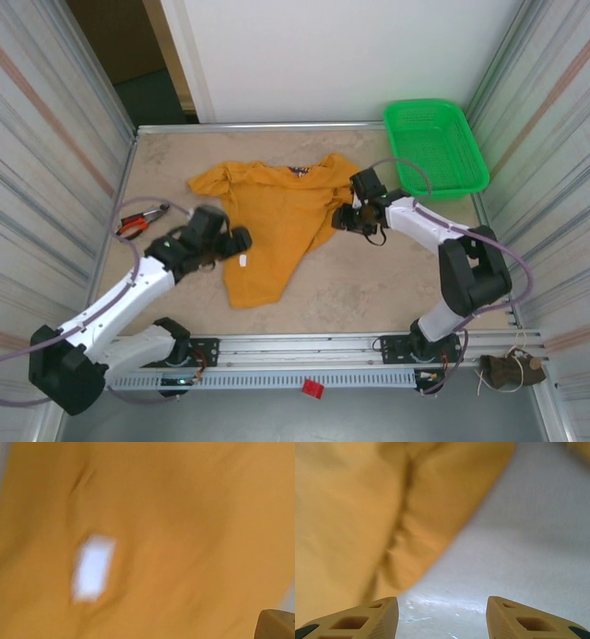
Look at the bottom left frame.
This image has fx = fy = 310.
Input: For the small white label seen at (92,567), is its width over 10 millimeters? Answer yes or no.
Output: Yes
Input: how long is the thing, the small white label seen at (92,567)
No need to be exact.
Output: About 4 centimeters
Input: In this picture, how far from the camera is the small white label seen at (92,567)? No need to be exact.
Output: About 21 centimeters
